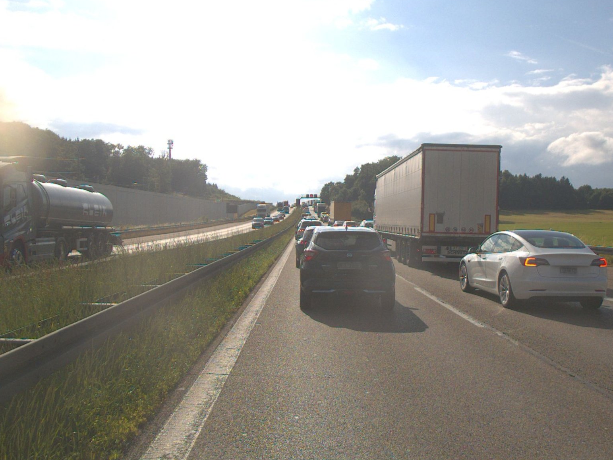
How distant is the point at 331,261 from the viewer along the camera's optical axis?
1114 centimetres

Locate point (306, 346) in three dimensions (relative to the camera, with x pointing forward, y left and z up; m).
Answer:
(8.09, -0.01, -1.40)

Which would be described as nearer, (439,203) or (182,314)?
(182,314)

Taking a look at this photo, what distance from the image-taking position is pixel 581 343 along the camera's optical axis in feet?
27.4

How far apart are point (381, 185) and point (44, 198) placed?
16.0m

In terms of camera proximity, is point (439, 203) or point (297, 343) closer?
point (297, 343)

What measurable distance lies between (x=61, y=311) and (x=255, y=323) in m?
4.60

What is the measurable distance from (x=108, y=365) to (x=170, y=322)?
7.50 ft

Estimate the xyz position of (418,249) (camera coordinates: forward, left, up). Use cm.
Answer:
(2086, -366, -60)

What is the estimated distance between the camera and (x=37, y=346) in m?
4.24

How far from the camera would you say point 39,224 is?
79.3ft

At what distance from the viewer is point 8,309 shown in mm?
5094

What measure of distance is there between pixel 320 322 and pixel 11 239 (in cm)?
1635

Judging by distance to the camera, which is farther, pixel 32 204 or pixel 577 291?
pixel 32 204

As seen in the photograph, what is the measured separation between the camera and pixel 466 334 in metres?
9.00

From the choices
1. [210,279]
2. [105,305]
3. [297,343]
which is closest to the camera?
[105,305]

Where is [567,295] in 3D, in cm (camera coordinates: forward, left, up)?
(1130, -463, -110)

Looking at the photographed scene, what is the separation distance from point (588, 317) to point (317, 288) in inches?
183

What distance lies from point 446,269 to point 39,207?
1512cm

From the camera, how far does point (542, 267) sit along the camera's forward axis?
1143cm

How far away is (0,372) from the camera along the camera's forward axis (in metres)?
3.62

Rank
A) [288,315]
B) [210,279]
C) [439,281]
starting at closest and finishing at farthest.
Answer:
1. [288,315]
2. [210,279]
3. [439,281]

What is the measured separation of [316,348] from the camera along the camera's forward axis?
7924 millimetres
